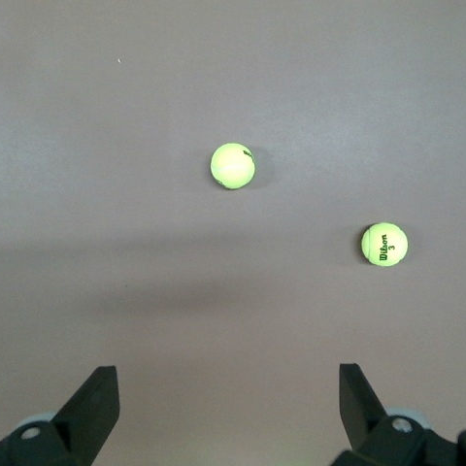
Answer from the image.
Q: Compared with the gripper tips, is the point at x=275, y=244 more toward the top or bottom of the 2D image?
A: top
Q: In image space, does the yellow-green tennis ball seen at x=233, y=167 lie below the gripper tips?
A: no
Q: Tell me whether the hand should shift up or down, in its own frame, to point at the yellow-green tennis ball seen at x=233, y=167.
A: up
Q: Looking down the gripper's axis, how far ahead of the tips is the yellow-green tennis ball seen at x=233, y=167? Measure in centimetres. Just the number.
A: 40.0
